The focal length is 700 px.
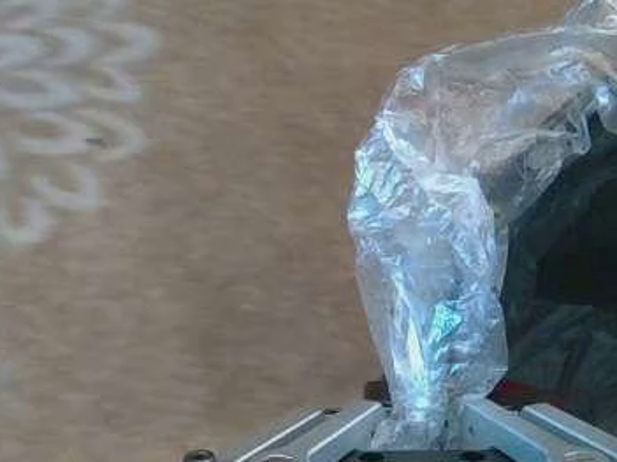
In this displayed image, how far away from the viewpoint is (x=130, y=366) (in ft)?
1.526

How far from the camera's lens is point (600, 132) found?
6.92 inches

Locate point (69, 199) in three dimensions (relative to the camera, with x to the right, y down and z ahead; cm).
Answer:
(-17.0, -2.3, 51.3)

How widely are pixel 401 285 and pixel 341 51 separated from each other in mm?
468

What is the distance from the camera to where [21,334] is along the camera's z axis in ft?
1.530

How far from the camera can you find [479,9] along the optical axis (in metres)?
0.649

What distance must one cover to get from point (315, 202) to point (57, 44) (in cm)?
24.6

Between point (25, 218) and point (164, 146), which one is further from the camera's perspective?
point (164, 146)

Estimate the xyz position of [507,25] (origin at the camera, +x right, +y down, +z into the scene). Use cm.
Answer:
(19.0, -19.7, 64.8)

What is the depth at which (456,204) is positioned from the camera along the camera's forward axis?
16.1cm

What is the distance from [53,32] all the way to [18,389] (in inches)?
11.46

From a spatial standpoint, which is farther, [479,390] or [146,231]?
[146,231]

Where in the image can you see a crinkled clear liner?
[508, 137]

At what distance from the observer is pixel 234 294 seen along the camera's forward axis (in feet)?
1.623

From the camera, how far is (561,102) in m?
0.168

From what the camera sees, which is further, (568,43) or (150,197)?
(150,197)

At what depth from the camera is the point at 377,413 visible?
0.563ft

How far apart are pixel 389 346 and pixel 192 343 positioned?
32.3 centimetres
